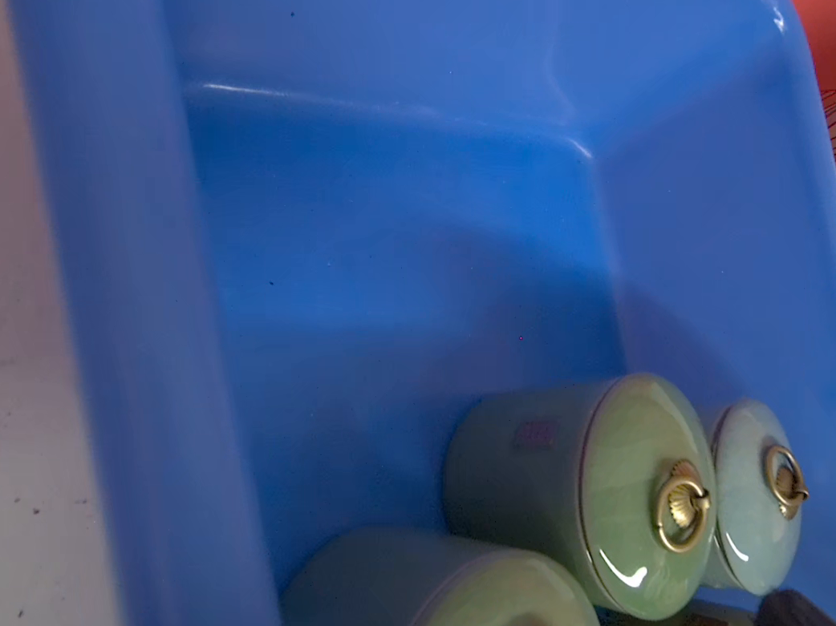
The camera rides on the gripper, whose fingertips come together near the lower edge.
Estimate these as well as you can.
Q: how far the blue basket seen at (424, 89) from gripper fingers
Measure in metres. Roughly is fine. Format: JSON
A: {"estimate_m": 0.20}
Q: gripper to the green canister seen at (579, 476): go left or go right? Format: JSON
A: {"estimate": "right"}
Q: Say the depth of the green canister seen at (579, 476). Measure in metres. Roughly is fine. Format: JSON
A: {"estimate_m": 0.17}
